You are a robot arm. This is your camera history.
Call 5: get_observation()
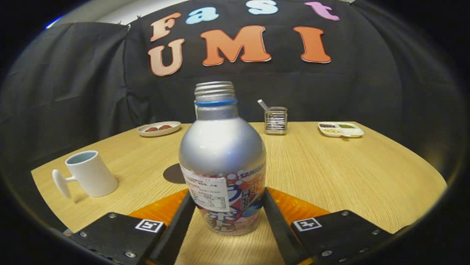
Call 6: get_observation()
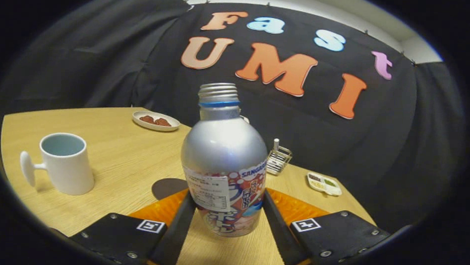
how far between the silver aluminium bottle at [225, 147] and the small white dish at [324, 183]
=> Approximately 25.7 in.
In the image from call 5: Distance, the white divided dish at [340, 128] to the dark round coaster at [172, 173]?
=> Approximately 22.4 in.
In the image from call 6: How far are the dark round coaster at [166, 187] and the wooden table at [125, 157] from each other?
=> Approximately 5.5 in.
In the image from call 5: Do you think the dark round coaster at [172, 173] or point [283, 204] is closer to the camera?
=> Point [283, 204].
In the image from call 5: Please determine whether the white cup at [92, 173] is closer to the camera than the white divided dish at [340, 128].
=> Yes.
